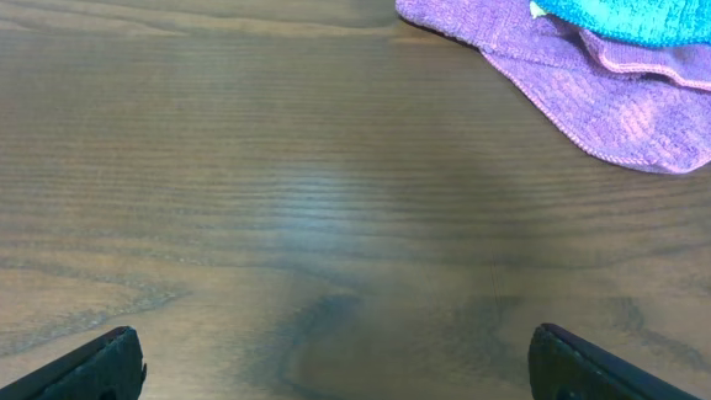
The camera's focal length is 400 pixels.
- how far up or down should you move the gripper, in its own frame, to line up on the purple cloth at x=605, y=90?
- Up by 3.6 cm.
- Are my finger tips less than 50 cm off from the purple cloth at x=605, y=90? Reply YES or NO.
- YES.
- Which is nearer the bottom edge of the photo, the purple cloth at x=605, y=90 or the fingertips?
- The fingertips.
